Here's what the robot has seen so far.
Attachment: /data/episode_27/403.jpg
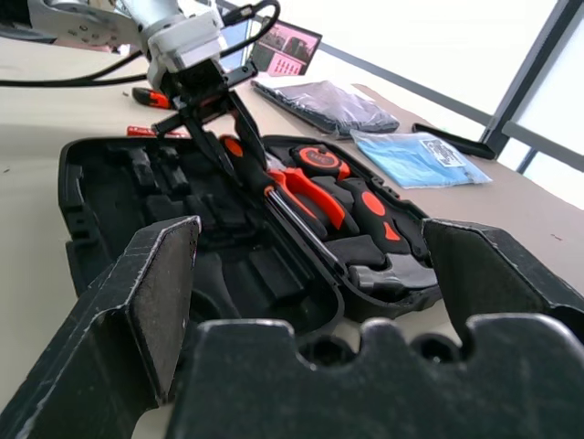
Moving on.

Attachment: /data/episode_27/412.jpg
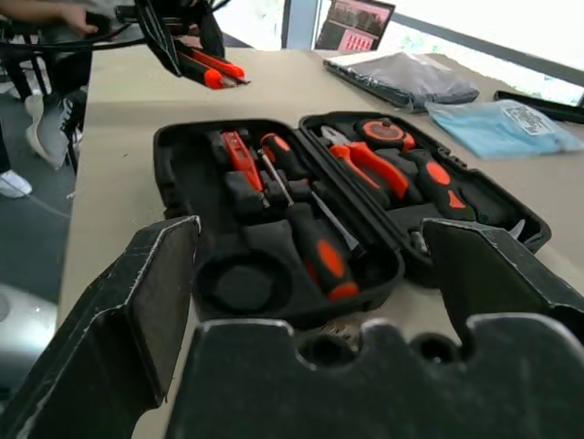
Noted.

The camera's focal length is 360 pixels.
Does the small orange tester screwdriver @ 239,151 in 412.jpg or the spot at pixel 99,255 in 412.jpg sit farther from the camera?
The small orange tester screwdriver @ 239,151 in 412.jpg is further.
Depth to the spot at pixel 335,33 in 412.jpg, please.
It's about 40.6 inches away.
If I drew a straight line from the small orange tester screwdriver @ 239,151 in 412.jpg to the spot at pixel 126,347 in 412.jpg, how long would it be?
Approximately 11.9 inches.
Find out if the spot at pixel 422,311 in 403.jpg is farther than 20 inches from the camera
No
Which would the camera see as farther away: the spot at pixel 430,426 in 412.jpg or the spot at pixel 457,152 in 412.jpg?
Probably the spot at pixel 457,152 in 412.jpg.
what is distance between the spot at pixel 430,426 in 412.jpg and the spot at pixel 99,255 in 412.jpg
I'd say 10.3 inches.
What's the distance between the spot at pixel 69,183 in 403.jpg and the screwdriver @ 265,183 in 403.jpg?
The distance is about 5.7 inches.
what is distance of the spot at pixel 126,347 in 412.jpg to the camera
The depth is 2.4 inches.
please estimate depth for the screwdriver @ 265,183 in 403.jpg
11.9 inches, roughly.
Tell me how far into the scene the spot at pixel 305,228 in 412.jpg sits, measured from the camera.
Looks like 10.3 inches.
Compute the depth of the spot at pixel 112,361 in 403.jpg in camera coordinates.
Roughly 2.4 inches.
